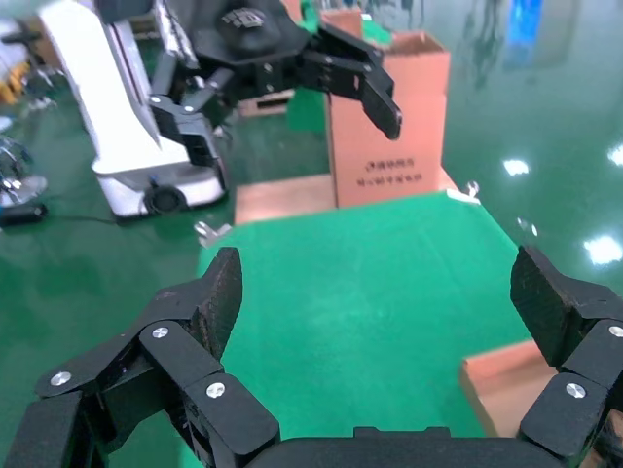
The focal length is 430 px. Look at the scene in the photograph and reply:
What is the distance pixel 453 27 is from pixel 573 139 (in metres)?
2.395

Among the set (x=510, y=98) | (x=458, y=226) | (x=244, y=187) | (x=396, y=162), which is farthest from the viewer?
(x=510, y=98)

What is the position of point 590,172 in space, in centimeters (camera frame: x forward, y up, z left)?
(208.0, 32.4, -145.6)

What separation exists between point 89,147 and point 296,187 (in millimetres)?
1774

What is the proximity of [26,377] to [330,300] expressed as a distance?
146.6 centimetres

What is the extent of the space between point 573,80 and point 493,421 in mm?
3327

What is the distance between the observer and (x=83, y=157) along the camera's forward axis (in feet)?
10.028

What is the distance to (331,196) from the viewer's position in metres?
2.213

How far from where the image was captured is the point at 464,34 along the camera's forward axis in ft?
13.151

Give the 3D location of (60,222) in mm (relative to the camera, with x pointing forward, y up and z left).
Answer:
(2412, 59, 1341)

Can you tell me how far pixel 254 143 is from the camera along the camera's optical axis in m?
2.887

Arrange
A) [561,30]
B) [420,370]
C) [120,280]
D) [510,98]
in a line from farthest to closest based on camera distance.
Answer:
[561,30]
[510,98]
[120,280]
[420,370]

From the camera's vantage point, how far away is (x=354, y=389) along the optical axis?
1.895 ft

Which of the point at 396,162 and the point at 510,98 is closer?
the point at 396,162

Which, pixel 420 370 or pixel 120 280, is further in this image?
pixel 120 280

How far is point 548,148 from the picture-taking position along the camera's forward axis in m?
2.301

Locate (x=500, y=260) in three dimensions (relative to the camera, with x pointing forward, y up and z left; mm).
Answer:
(746, -49, -347)

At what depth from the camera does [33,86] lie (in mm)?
4339

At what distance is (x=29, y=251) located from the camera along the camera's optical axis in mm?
2236

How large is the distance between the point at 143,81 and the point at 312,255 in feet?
5.697

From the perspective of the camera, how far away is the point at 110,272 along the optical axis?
204.7 cm

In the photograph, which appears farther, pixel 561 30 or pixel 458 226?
pixel 561 30

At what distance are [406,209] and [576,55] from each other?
11.415 ft
